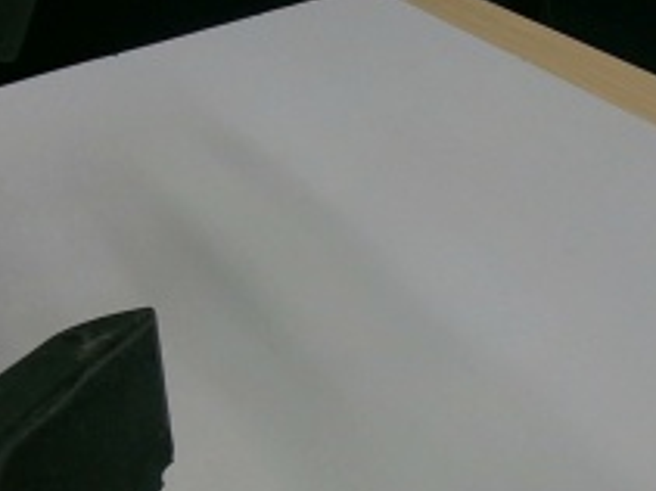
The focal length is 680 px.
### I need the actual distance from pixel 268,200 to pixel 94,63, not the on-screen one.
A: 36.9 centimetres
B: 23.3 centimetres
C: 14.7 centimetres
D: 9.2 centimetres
B

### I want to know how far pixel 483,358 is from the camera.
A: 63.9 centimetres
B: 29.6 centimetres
B

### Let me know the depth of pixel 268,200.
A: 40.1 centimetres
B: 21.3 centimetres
A

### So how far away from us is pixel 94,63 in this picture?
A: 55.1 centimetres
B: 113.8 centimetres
A

